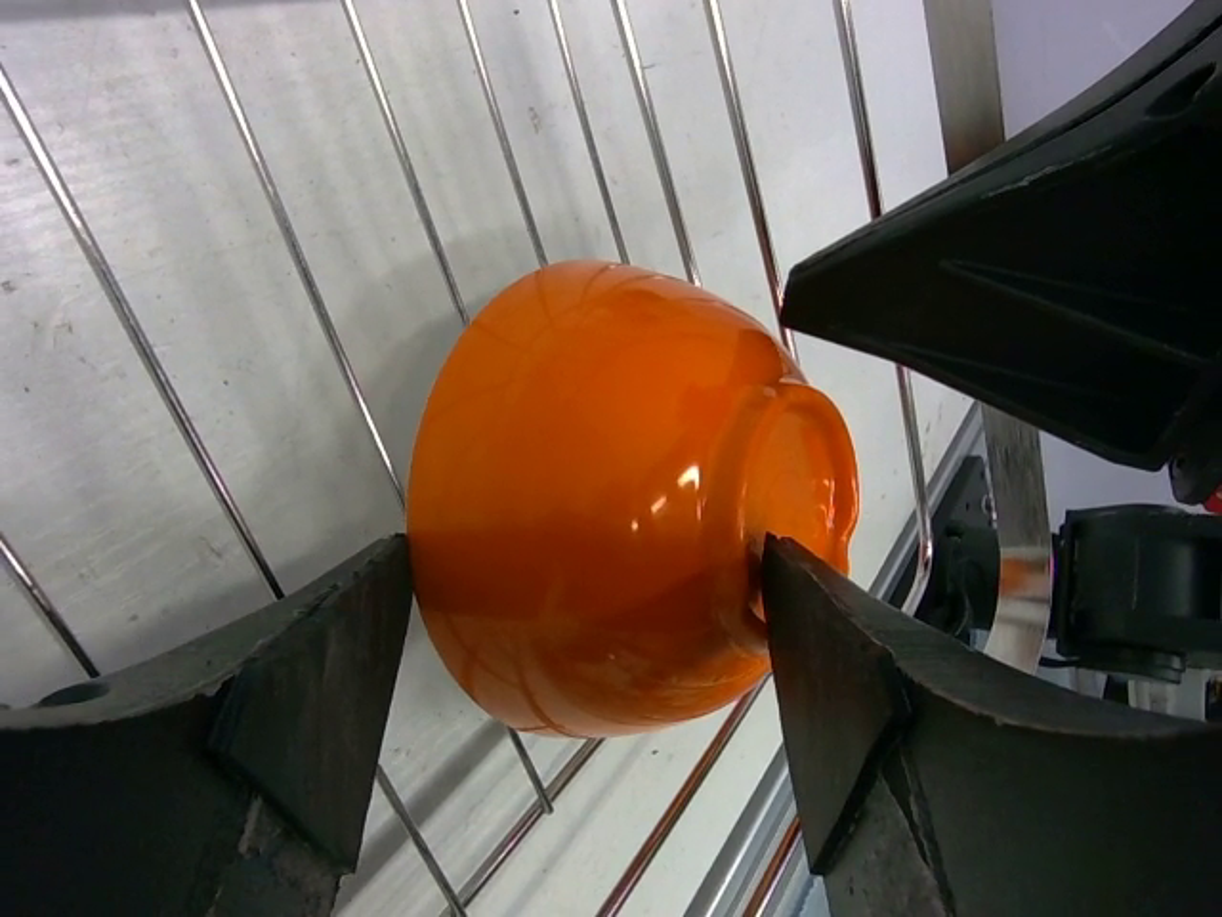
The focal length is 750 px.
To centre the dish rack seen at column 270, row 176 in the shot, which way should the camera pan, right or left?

Left.

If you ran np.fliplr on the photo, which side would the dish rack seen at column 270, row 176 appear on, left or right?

Right.

